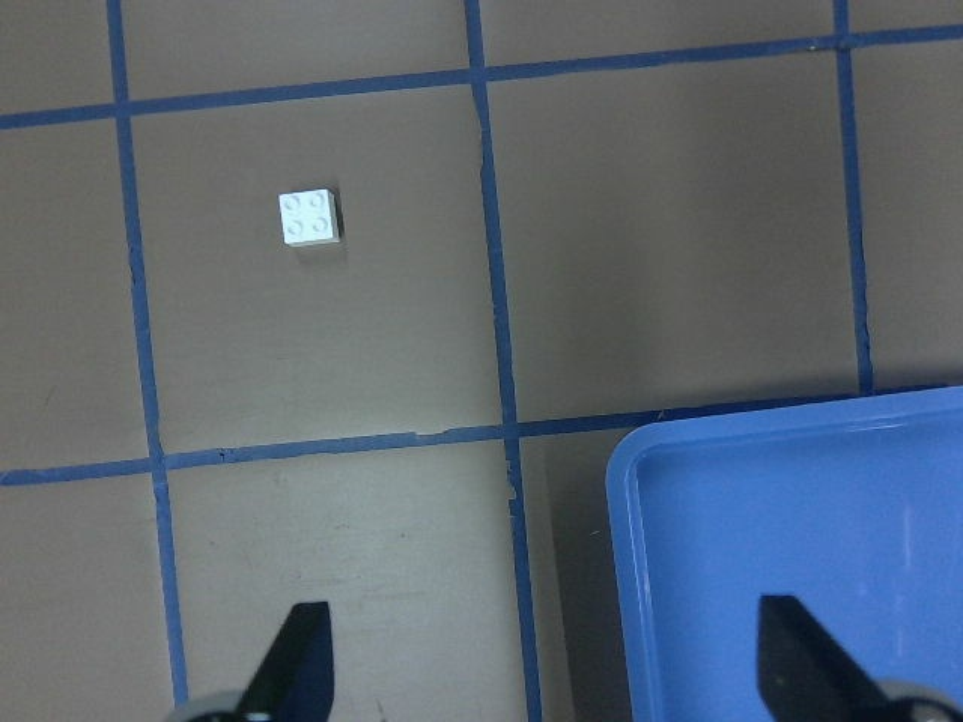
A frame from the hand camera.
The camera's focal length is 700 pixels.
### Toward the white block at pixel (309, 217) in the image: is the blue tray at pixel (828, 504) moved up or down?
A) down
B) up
B)

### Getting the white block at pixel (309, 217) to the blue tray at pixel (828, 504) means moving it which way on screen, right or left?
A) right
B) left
A)

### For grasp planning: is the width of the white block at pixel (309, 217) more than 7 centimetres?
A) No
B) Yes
A)

